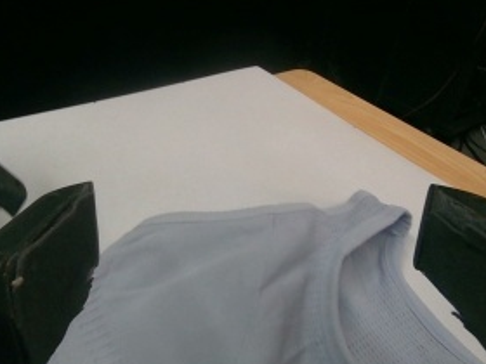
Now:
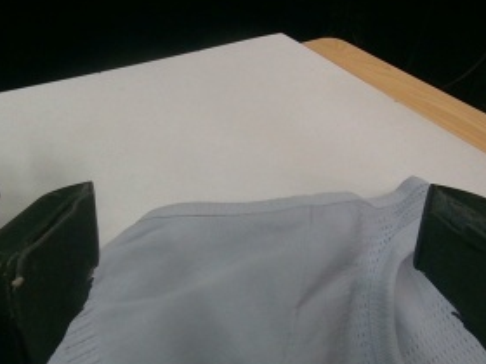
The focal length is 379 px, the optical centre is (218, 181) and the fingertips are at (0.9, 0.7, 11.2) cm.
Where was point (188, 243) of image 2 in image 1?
[176, 244]
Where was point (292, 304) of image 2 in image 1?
[256, 287]
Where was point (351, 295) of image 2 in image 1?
[305, 282]
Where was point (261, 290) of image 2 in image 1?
[233, 278]
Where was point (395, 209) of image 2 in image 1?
[344, 216]
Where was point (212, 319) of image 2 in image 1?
[195, 301]
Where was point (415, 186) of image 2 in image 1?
[362, 198]
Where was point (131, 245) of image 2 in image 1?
[129, 247]
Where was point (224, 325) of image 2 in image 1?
[204, 305]
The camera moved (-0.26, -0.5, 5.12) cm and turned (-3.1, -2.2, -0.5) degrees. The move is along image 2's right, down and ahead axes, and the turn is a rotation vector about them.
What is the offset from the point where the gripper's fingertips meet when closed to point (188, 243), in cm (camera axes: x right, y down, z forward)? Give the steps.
Same point in image 1: (176, 244)
Lens distortion: small
With the camera's turn undone = (176, 244) rotated by (3.1, 2.2, 0.5) degrees = (190, 223)
Parallax in y = 223 - 243 = -20 px
Pixels from centre = 223 - 181 = 42 px
Depth = (focal length × move down - pixels from centre × move ahead) / parallax = (379 × (-0.5) - 42 × 5.12) / (-20) = (-189.5 - 215.04) / (-20) = -404.54 / (-20) = 20.2 cm
Right of the camera = (x - centre x) × depth / focal length = (188 - 218) × 20.2 / 379 = -1.6 cm
Down from the camera = (y - centre y) × depth / focal length = (243 - 181) × 20.2 / 379 = 3.3 cm
From the fingertips = (right, down, depth) - fingertips = (-1.6, 3.3, 20.2) - (0.9, 0.7, 11.2) = (-2.5, 2.6, 9.0) cm
Between the fingers? no
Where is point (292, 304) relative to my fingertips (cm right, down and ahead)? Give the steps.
Same point in image 1: (256, 287)
Lens distortion: small
With the camera's turn undone = (256, 287) rotated by (3.1, 2.2, 0.5) degrees = (269, 266)
Parallax in y = 266 - 304 = -38 px
Pixels from centre = 266 - 181 = 85 px
Depth = (focal length × move down - pixels from centre × move ahead) / parallax = (379 × (-0.5) - 85 × 5.12) / (-38) = (-189.5 - 435.2) / (-38) = -624.7 / (-38) = 16.4 cm
Right of the camera = (x - centre x) × depth / focal length = (292 - 218) × 16.4 / 379 = 3.2 cm
Down from the camera = (y - centre y) × depth / focal length = (304 - 181) × 16.4 / 379 = 5.3 cm
From the fingertips = (right, down, depth) - fingertips = (3.2, 5.3, 16.4) - (0.9, 0.7, 11.2) = (2.3, 4.6, 5.2) cm
Between the fingers? no
